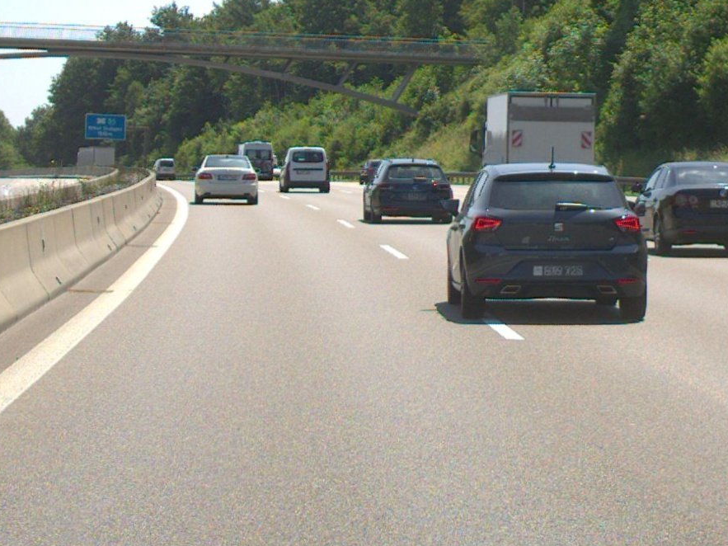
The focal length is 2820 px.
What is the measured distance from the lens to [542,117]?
2907 inches

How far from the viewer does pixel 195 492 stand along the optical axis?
12.4 meters

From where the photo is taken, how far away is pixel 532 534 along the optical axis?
11351 mm

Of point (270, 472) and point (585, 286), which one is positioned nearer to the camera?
point (270, 472)

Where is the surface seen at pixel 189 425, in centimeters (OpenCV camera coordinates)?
(-97, 84, 1571)

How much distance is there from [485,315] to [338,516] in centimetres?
1470

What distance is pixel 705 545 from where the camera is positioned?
11062 mm

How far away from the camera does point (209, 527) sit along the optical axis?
11.5 m

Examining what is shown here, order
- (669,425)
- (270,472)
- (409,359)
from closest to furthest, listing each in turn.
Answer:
(270,472) → (669,425) → (409,359)

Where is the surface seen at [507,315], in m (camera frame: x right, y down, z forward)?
(1.24, 0.36, 24.43)

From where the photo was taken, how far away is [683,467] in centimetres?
1380

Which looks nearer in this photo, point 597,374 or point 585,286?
point 597,374

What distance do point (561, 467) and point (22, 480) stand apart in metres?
2.66

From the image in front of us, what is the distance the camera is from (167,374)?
1924 cm

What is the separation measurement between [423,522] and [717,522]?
4.00 feet

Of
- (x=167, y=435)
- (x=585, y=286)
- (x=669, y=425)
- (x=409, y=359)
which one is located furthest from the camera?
(x=585, y=286)

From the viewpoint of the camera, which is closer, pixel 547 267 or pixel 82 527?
pixel 82 527

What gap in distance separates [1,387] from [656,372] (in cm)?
481

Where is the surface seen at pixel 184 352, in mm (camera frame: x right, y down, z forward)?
(-1346, 588, 21142)

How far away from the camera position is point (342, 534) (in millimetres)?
11296

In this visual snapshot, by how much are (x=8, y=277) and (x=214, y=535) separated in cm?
1300

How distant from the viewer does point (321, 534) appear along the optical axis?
443 inches

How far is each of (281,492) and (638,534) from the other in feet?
6.53
